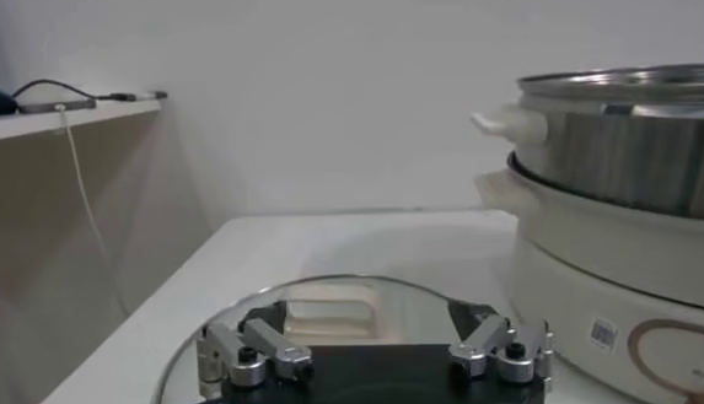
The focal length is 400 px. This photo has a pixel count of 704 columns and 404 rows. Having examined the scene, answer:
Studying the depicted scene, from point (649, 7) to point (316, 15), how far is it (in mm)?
469

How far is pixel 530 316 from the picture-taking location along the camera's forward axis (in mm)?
357

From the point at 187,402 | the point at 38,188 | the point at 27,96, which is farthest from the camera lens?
the point at 38,188

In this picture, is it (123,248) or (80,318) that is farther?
(80,318)

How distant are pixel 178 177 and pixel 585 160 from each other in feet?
2.146

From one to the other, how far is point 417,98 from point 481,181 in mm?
294

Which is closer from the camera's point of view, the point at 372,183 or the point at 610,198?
the point at 610,198

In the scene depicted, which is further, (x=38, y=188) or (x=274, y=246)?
(x=38, y=188)

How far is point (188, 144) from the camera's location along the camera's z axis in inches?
27.79

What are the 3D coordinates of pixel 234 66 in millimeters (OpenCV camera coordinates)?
(-192, -219, 656)

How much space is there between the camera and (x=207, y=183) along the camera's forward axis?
0.724 metres

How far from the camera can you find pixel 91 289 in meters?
0.827

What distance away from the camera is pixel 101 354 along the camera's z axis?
0.377m

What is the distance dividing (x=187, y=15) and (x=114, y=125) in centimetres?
23.6

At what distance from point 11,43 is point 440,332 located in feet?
2.727

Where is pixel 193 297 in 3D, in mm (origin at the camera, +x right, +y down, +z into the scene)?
(-186, 112, 468)

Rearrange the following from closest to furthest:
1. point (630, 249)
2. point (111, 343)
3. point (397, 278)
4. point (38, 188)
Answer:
point (630, 249), point (111, 343), point (397, 278), point (38, 188)

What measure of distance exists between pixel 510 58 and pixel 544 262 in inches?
15.37

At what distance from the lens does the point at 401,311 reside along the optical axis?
0.417 meters

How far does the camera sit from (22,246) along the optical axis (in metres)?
0.810

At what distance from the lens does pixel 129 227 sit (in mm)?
770

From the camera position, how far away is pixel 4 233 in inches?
31.71

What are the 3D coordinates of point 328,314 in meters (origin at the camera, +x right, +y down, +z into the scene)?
(-0.020, 0.098, 0.346)
